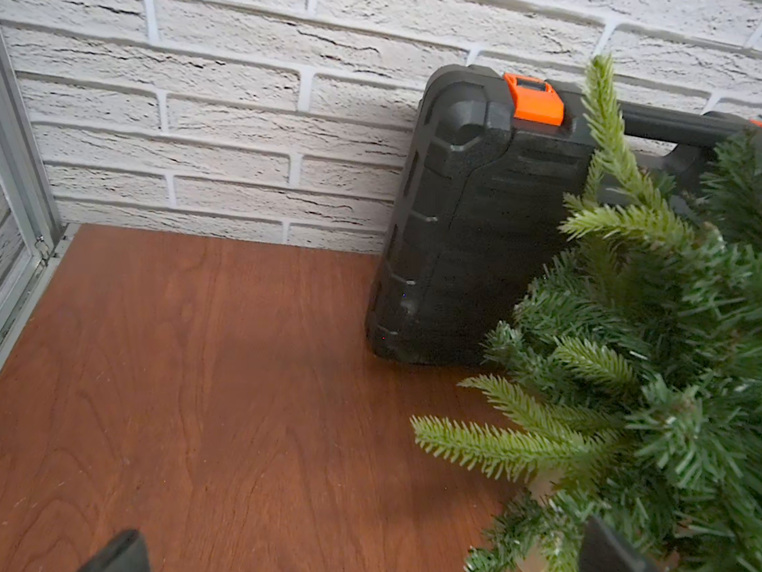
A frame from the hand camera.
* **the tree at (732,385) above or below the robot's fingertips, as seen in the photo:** above
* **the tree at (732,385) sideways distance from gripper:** 7.1 inches to the right
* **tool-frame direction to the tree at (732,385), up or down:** down
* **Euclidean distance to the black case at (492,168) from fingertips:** 10.9 inches
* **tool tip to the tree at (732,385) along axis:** 4.6 inches
